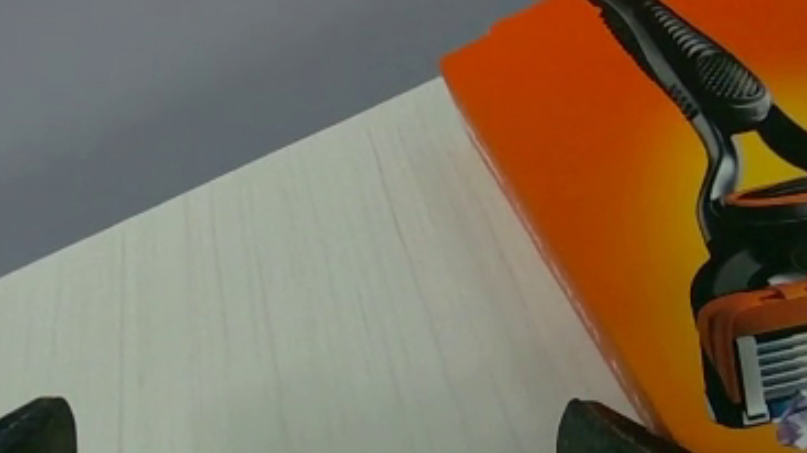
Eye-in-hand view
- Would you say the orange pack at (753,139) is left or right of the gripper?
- Right
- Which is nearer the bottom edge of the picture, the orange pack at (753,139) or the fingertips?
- The fingertips
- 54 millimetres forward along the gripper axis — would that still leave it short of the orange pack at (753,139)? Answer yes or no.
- No
